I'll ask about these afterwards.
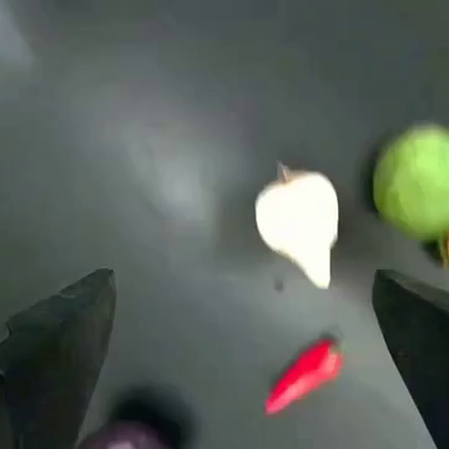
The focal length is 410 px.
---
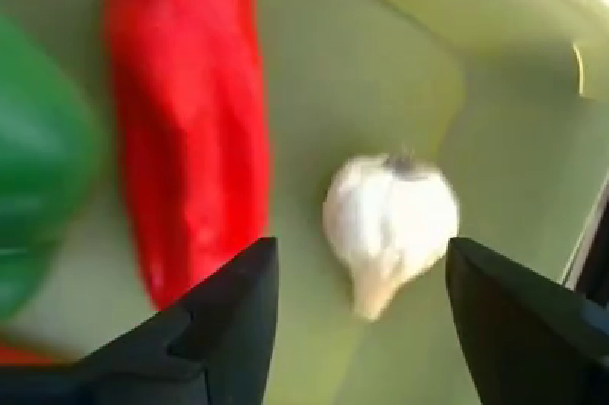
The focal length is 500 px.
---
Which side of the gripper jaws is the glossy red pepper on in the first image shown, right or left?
Right.
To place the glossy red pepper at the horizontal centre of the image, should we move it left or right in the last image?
Right.
